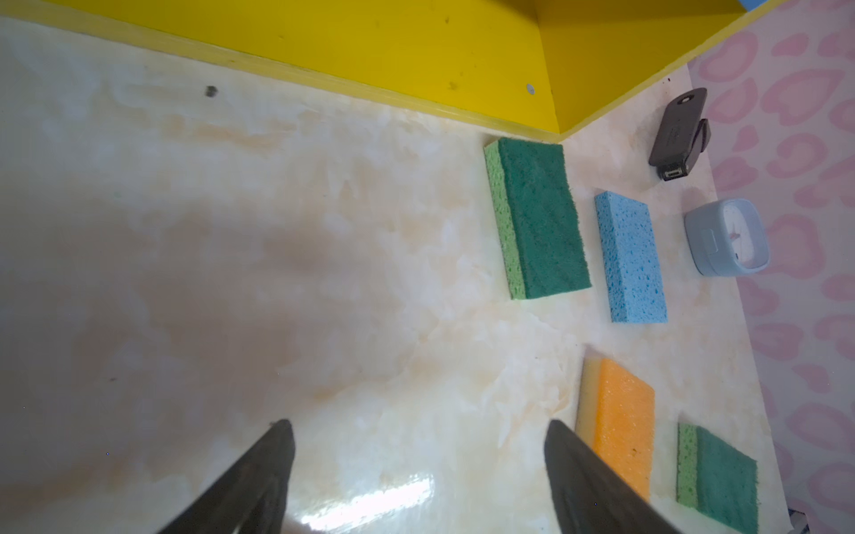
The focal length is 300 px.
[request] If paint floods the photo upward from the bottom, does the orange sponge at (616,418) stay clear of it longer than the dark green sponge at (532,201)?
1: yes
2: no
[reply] 2
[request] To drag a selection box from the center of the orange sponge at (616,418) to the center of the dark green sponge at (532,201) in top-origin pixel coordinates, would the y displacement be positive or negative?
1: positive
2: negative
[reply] 2
